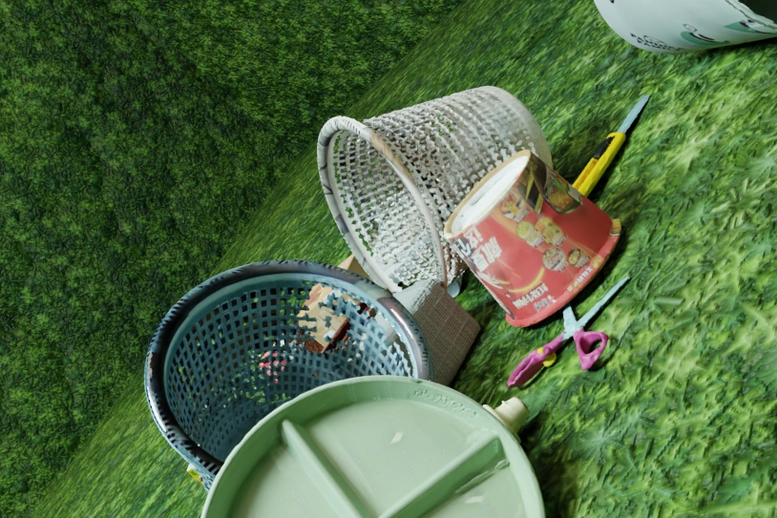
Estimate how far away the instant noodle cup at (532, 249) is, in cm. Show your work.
Opposite edges: (512, 325), (618, 220)
Actual size across the line of sight ≈ 13.7 cm
Size in pixels = √((618 - 512)² + (325 - 220)²) = 149 px
Focal length ≈ 880 px
Depth = focal length × actual size / size in pixels = 880 × 13.7 / 149 = 80.9 cm
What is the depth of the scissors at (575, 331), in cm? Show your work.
Opposite edges: (508, 386), (630, 277)
Actual size across the line of sight ≈ 13.3 cm
Size in pixels = √((630 - 508)² + (386 - 277)²) = 164 px
Depth = focal length × actual size / size in pixels = 880 × 13.3 / 164 = 71.4 cm
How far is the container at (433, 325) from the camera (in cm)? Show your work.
Opposite edges: (392, 295), (466, 356)
Actual size across the line of sight ≈ 9.6 cm
Size in pixels = √((466 - 392)² + (356 - 295)²) = 96 px
Depth = focal length × actual size / size in pixels = 880 × 9.6 / 96 = 88.0 cm
